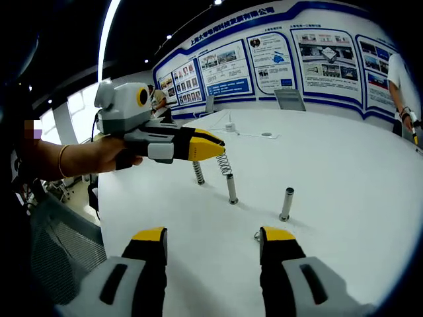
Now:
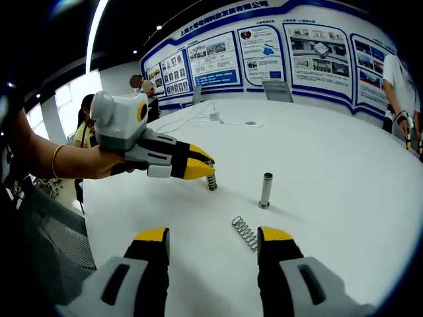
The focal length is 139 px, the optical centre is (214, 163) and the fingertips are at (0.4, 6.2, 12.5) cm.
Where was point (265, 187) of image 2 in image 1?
[286, 201]
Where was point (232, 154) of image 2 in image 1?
[251, 167]
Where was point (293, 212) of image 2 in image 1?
[311, 224]
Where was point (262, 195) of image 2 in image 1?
[283, 209]
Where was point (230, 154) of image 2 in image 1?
[249, 167]
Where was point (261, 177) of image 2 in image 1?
[282, 192]
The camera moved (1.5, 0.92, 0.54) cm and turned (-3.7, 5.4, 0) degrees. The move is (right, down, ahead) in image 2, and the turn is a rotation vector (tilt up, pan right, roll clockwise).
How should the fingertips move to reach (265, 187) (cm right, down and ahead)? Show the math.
In image 1: (286, 201)
Lens distortion: too large to triangulate
Estimated depth ≈ 17.1 cm
Right of the camera ≈ 6.7 cm
Down from the camera ≈ 3.1 cm
Offset = (right, down, depth) - fingertips = (6.7, 3.1, 17.1) - (0.4, 6.2, 12.5) = (6.3, -3.1, 4.6) cm
Between the fingers? no
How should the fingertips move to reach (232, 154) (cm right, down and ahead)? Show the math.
In image 1: (251, 167)
Lens distortion: small
Corrected for the turn = (251, 167) rotated by (3.7, -5.4, 0) degrees = (237, 158)
Disparity in x = 237 - 232 = 5 px, too small to triangulate
Estimated depth ≈ 33.4 cm
Right of the camera ≈ 4.5 cm
Down from the camera ≈ -2.0 cm
Offset = (right, down, depth) - fingertips = (4.5, -2.0, 33.4) - (0.4, 6.2, 12.5) = (4.1, -8.2, 20.9) cm
Between the fingers? no
